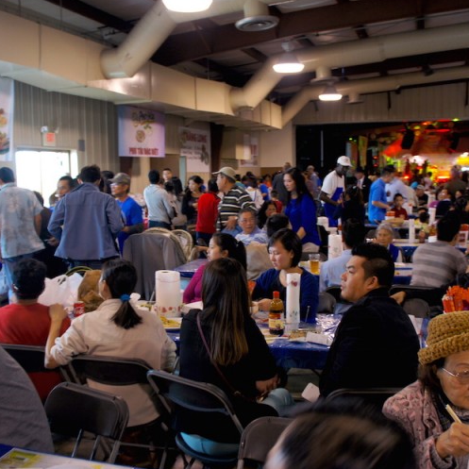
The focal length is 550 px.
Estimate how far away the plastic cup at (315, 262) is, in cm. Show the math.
Edge pixels: (314, 253), (314, 275)
Physical span ≈ 17.7 cm
Span in pixels = 275 - 253 = 22 px
Distance = focal length · physical span / span in pixels = 550 · 17.7 / 22 = 442.5 cm
